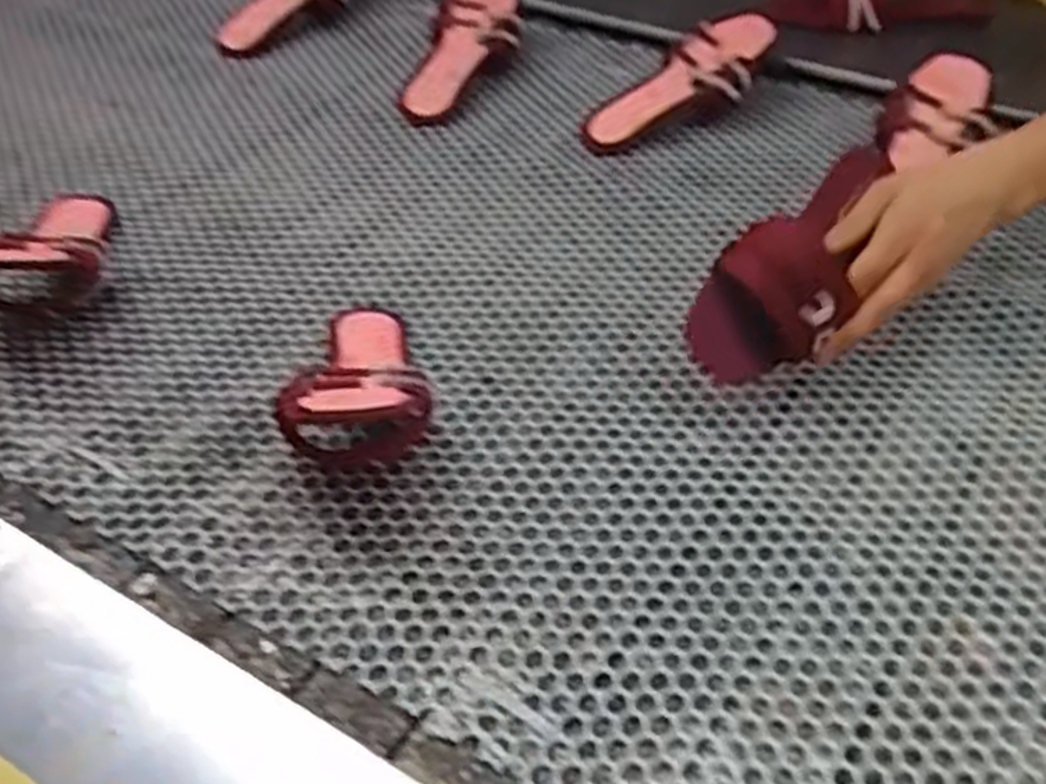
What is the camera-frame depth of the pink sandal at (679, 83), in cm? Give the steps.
Edges: (599, 152), (765, 16)
Real size parallel to the image plane: about 21.4 cm
Apparent size = sqrt((765 - 599)^2 + (152 - 16)^2) = 215 px
Focal length: about 980 px
Depth = focal length * real size / apparent size = 980 * 21.4 / 215 = 97.5 cm
